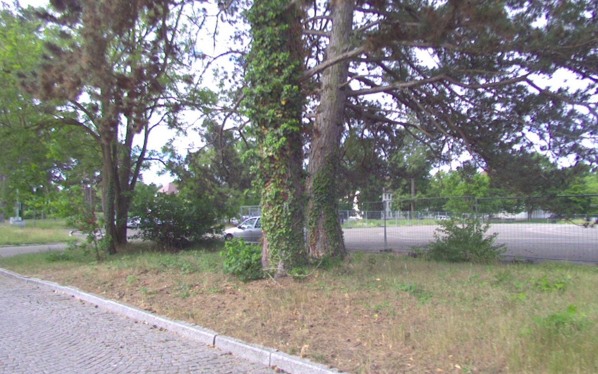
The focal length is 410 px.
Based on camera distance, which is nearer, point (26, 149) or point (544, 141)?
point (544, 141)

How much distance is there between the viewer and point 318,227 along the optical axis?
922 centimetres

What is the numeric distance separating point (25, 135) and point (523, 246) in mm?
21431

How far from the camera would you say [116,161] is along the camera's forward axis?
14.0 metres

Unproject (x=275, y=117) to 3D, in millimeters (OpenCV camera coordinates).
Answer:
(-392, -1160, 7093)

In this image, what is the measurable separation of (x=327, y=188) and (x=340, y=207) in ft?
1.93

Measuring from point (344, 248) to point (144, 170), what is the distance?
12.5 metres

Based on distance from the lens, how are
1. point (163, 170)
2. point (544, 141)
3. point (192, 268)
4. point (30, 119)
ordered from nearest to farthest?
1. point (192, 268)
2. point (544, 141)
3. point (30, 119)
4. point (163, 170)

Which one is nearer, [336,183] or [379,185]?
[336,183]

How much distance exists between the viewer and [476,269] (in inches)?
355

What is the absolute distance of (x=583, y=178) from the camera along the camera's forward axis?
866 cm

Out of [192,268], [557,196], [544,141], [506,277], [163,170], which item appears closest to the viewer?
[506,277]

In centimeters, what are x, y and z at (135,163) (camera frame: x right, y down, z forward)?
(-629, -88, 1606)

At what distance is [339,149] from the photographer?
10.2 metres

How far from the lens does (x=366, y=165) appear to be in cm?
1625

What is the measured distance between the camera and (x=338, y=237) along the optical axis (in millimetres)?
9283

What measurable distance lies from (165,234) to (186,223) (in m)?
1.43

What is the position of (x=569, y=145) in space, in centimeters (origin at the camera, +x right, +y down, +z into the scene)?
(609, -91, 894)

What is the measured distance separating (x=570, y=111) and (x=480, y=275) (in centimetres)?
413

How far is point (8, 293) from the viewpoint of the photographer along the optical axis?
27.2 feet

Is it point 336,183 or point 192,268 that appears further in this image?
point 336,183

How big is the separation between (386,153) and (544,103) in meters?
7.43

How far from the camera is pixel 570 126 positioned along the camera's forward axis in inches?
341
